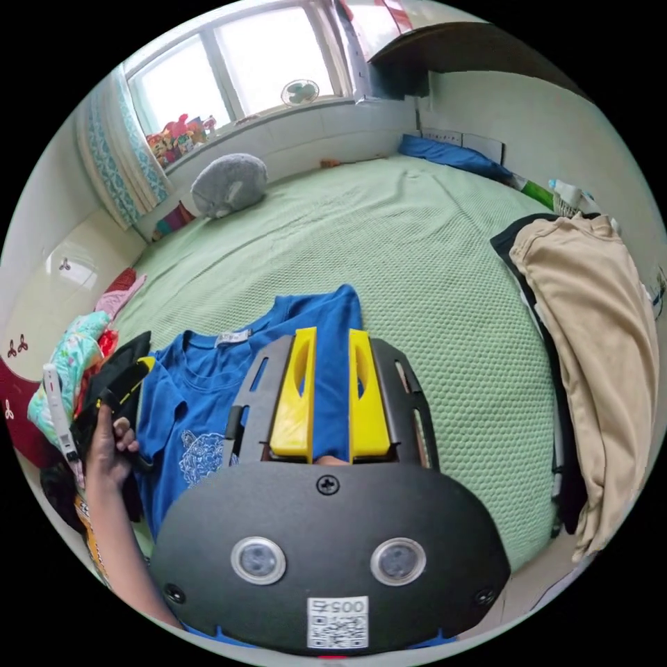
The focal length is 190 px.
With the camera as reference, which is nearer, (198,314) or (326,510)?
(326,510)

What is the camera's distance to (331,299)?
24.6 centimetres

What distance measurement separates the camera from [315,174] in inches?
32.74

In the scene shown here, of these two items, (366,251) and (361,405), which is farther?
(366,251)

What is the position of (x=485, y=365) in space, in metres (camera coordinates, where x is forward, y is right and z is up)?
(0.160, 0.151, -0.028)

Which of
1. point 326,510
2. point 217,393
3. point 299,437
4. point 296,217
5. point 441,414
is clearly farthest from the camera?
point 296,217

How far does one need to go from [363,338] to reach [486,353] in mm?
155

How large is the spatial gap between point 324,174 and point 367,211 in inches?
27.59

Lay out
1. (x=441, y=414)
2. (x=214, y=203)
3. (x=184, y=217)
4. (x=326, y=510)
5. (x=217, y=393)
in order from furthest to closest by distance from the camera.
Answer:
1. (x=184, y=217)
2. (x=214, y=203)
3. (x=217, y=393)
4. (x=441, y=414)
5. (x=326, y=510)

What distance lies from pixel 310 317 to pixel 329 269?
4.35 inches

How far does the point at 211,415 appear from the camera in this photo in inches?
8.02

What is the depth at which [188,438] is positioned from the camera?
19.1 centimetres

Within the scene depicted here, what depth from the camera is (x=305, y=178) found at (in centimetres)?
80.3

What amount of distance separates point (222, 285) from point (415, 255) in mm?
370

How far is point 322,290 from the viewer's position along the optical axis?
0.275 metres

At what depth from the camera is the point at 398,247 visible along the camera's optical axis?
0.935 ft

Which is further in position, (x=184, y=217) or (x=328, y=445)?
(x=184, y=217)

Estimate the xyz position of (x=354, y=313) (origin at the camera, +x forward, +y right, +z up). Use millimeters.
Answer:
(222, 22, 28)

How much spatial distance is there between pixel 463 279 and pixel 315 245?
0.857ft

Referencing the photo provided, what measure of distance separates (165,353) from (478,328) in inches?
18.54

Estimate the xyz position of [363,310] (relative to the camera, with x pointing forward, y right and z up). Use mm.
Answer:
(233, 33, 32)

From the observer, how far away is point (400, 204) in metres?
0.385

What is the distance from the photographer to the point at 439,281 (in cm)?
22.7
